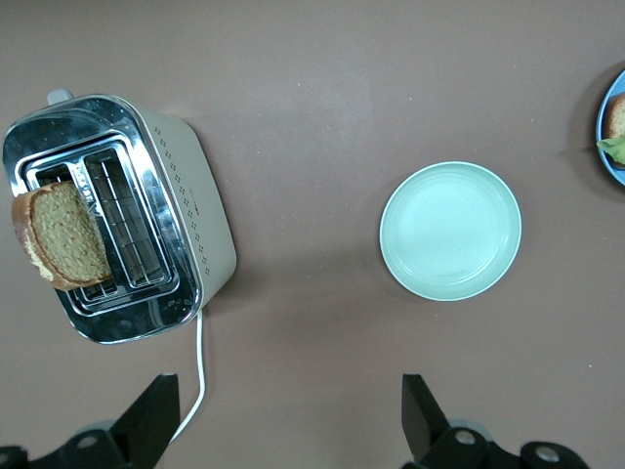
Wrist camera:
In the camera image, if the gripper moves a little to the right, is it moving away from or toward the toaster?
[a] toward
[b] away from

[b]

If the right half of the photo were blacked out, could you still see the plate at column 450, row 227?
[a] no
[b] yes

[a]

To find the toaster in a copy of this photo flipped top-to-bottom, should you look on the right or left?
[a] left
[b] right

[a]

